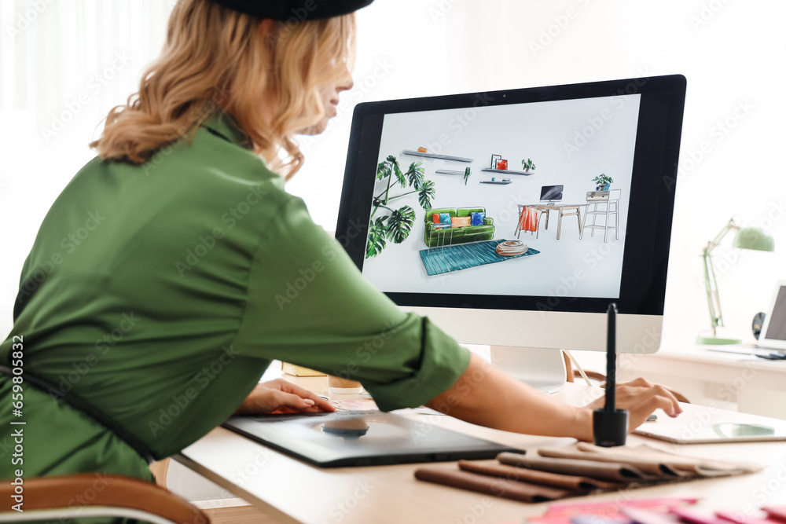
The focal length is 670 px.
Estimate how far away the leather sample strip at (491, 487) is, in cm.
61.0
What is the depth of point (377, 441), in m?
0.82
